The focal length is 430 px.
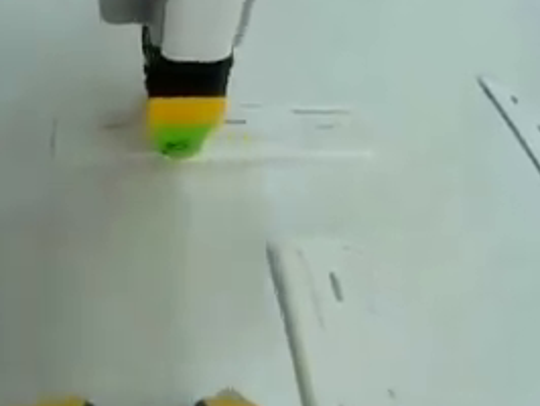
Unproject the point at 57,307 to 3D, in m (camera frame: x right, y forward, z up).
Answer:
(-0.071, 0.131, -0.037)

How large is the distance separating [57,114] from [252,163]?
0.095 meters

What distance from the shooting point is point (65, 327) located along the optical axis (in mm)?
128

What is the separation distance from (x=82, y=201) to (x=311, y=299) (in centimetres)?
9.8

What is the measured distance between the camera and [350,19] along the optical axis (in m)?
0.311

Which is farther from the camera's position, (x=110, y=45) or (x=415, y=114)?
(x=415, y=114)

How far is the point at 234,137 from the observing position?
20.0cm

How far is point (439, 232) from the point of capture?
0.202 metres

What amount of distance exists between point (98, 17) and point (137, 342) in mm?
206

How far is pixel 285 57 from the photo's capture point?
0.253 meters

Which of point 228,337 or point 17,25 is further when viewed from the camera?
point 17,25

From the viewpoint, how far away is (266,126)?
0.690 feet

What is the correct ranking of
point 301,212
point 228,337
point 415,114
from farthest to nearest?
1. point 415,114
2. point 301,212
3. point 228,337

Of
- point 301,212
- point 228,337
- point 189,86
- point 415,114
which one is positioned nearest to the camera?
point 189,86

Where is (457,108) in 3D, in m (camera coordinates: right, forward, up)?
(0.136, 0.277, 0.062)

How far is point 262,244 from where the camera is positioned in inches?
6.69

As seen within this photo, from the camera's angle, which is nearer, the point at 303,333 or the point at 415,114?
the point at 303,333

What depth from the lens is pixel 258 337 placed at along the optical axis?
5.78 inches

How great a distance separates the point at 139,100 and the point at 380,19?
23.0 cm

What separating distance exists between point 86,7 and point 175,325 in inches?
8.56

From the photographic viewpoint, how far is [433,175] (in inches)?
8.86

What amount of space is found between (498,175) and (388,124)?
8.3cm

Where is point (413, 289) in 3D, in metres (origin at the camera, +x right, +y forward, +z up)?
(0.064, 0.178, -0.036)
